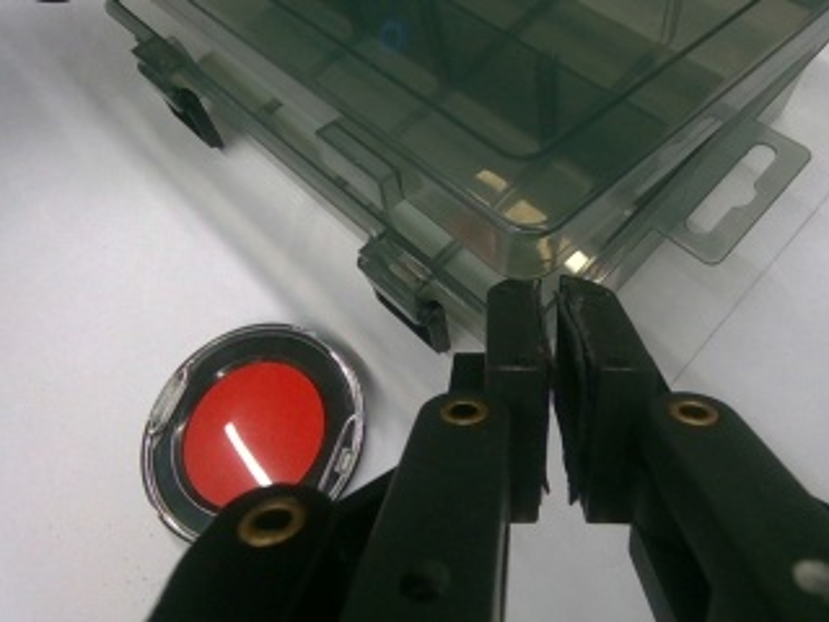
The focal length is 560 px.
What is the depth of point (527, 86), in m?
0.20
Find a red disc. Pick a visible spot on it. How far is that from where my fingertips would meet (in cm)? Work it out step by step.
Where the fingertips would meet: at (545, 354), depth ~ 11.2 cm
Red disc: at (252, 439), depth ~ 15.0 cm
Ahead = object depth - fingertip depth = 15.0 - 11.2 = 3.8 cm
Right of the fingertips ~ -7.5 cm
Down from the fingertips ~ 2.6 cm
Total distance = sqrt(ahead**2 + right**2 + down**2) = sqrt(3.8**2 + (-7.5)**2 + 2.6**2) = 8.8 cm
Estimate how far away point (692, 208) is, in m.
0.14
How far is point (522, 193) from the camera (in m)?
0.18
